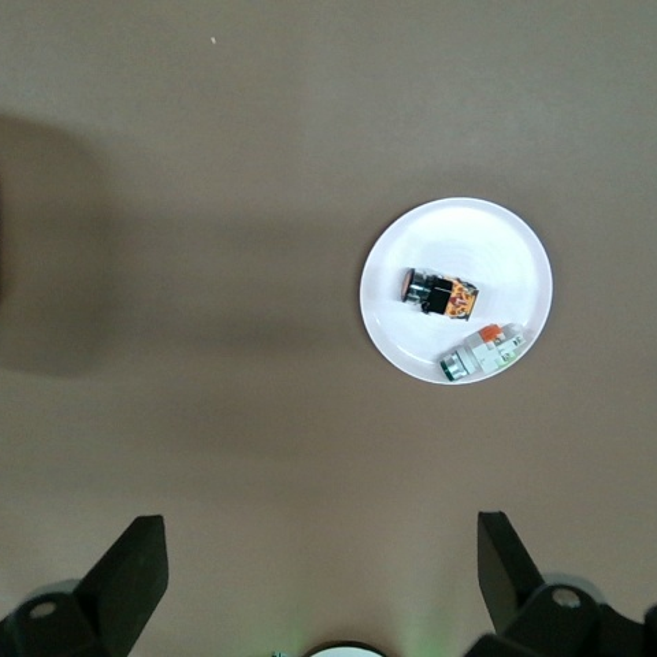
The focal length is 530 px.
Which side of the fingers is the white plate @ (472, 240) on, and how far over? 12.6 cm to the right
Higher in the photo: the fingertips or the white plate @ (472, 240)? the white plate @ (472, 240)
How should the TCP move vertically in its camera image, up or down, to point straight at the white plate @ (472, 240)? up
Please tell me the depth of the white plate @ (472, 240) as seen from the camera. 51.0 cm
